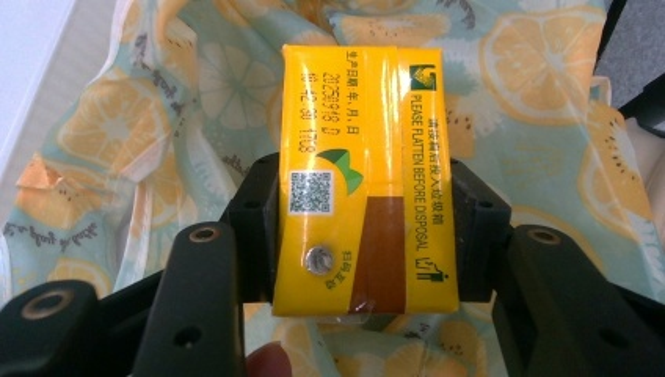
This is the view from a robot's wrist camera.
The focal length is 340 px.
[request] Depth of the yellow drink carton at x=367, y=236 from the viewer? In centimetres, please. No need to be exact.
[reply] 8 cm
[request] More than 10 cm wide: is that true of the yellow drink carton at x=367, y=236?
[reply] nope
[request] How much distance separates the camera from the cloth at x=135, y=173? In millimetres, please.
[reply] 130 mm
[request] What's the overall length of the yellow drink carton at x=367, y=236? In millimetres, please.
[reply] 70 mm
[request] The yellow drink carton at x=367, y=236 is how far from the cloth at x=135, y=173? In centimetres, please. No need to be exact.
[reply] 10 cm
